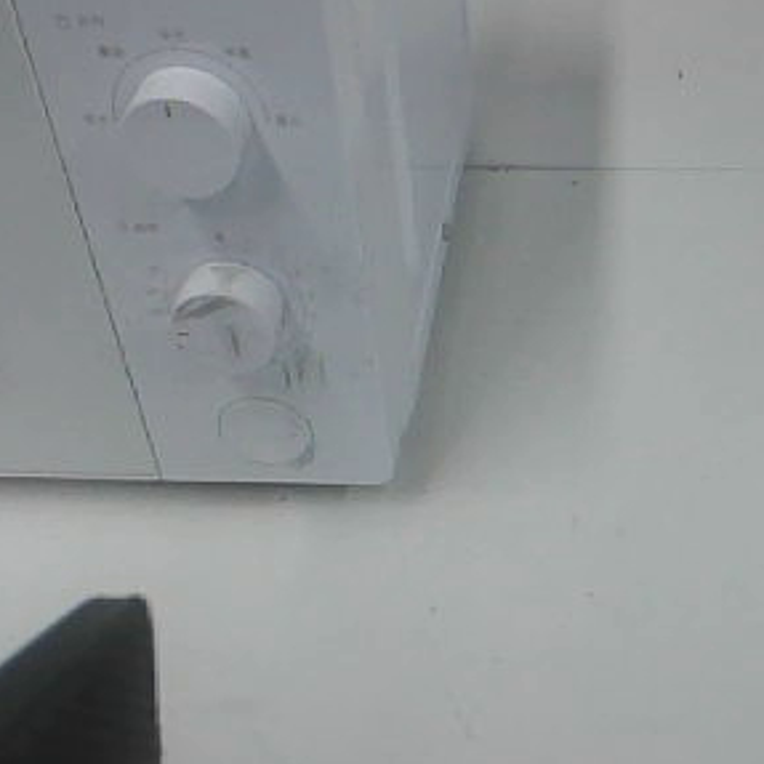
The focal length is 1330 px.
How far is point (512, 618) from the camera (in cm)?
48.8
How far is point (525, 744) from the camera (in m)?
0.449
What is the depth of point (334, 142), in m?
0.416
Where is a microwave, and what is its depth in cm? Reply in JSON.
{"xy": [78, 81], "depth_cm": 40.6}
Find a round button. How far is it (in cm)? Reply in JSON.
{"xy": [190, 129], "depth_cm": 39.5}
